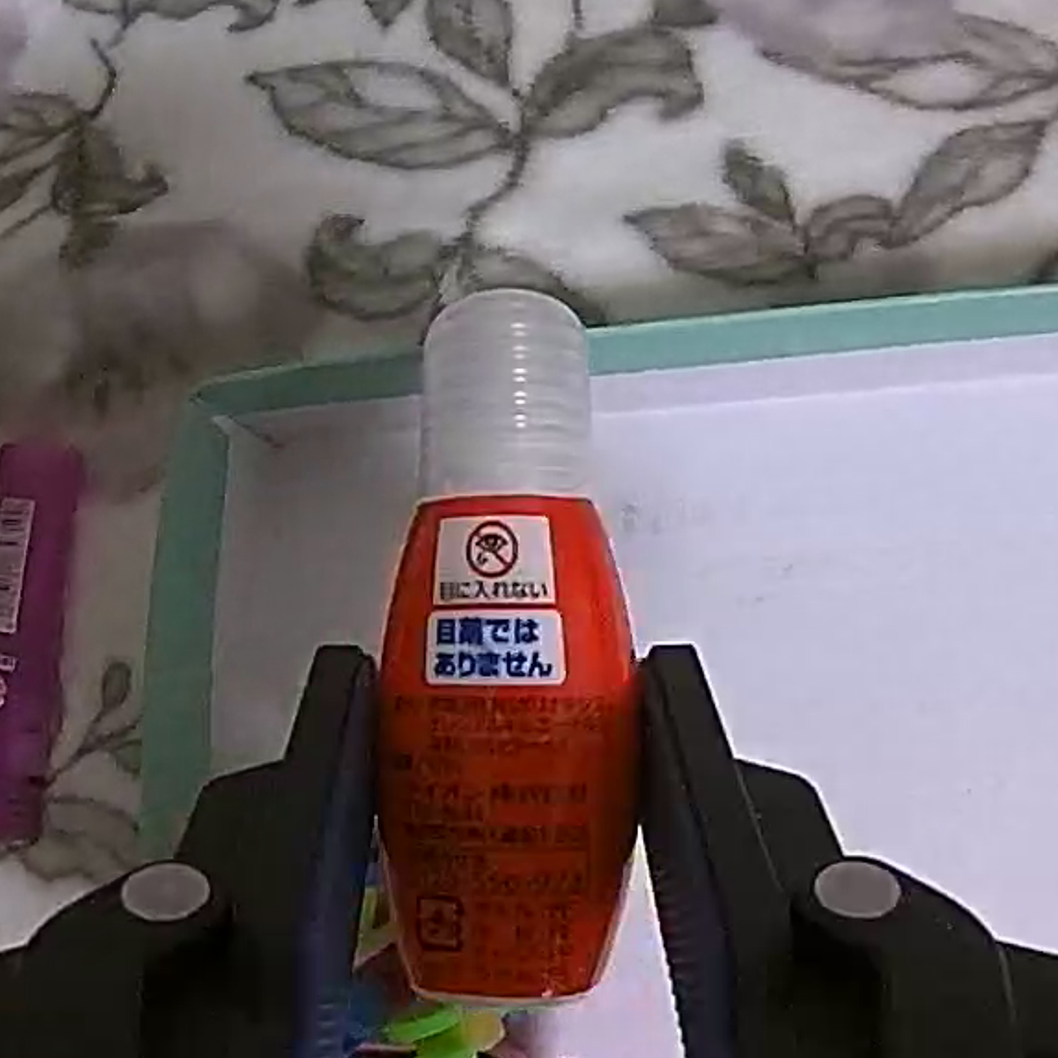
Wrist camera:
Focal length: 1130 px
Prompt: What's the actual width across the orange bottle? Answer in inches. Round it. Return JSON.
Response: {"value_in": 1}

